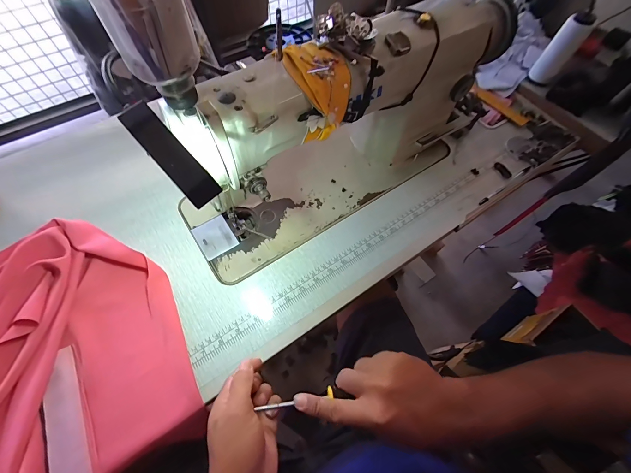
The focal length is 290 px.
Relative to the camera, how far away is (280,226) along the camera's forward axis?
462 millimetres

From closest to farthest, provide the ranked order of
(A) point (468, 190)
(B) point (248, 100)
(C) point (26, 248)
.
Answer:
(B) point (248, 100) < (C) point (26, 248) < (A) point (468, 190)

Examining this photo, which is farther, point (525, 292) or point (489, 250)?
point (489, 250)

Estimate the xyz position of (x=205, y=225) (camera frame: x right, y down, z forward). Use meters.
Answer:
(-0.177, -0.018, 0.456)

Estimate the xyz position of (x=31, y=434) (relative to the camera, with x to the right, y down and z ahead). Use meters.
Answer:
(-0.319, 0.222, 0.314)

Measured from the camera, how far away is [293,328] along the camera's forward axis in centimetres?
39.4

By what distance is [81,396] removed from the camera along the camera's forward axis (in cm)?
34.1

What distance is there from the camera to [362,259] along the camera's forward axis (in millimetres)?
443

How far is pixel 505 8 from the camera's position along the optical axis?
0.404 meters

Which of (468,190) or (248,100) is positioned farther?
(468,190)

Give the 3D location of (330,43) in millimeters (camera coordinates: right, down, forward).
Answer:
(16, -210, 314)

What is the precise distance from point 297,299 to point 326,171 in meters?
0.232

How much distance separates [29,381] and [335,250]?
1.382 feet

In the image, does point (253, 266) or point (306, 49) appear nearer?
point (306, 49)

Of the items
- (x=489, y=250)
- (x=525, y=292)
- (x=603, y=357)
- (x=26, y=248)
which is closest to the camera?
(x=603, y=357)

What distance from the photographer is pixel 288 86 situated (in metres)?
0.290

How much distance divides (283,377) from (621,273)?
37.20 inches

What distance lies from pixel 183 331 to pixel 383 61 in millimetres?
425

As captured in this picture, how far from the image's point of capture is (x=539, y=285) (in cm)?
74.6

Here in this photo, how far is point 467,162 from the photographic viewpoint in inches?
21.29

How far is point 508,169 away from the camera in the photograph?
533 mm

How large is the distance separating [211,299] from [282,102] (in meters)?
0.279

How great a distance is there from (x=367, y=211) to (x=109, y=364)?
16.61 inches
